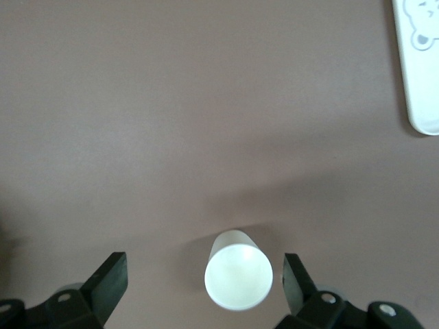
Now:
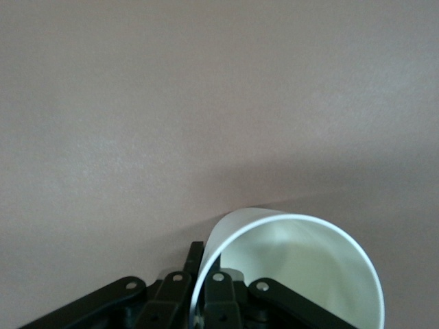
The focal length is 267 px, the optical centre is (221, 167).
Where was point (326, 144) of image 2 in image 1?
[264, 187]
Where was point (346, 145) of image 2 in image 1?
[274, 188]
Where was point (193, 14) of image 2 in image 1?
[197, 121]
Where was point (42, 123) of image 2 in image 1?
[120, 177]
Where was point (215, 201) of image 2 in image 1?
[209, 215]
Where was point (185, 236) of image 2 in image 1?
[194, 232]
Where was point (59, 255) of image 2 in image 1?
[132, 242]
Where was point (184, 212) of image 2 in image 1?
[194, 221]
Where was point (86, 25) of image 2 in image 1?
[141, 126]
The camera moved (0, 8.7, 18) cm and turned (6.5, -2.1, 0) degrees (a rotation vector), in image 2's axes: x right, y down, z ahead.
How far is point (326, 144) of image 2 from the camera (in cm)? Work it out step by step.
Match in image 1: (264, 187)
Lens distortion: small
With the camera's turn undone = (264, 187) rotated by (-6.5, 2.1, 0) degrees = (275, 218)
Disparity in y = 218 - 144 = 74 px
Pixels from centre = 218 - 167 = 51 px
Depth = (focal length * move down - pixels from centre * move ahead) / disparity = (267 * 8.7 - 51 * 18) / 74 = (2322.9 - 918) / 74 = 1404.9 / 74 = 19.0 cm
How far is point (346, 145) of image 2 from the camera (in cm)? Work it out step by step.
Match in image 1: (274, 188)
Lens distortion: small
With the camera's turn undone = (274, 188) rotated by (-6.5, 2.1, 0) degrees = (285, 219)
Disparity in y = 219 - 145 = 74 px
Pixels from centre = 219 - 167 = 52 px
Depth = (focal length * move down - pixels from centre * move ahead) / disparity = (267 * 8.7 - 52 * 18) / 74 = (2322.9 - 936) / 74 = 1386.9 / 74 = 18.7 cm
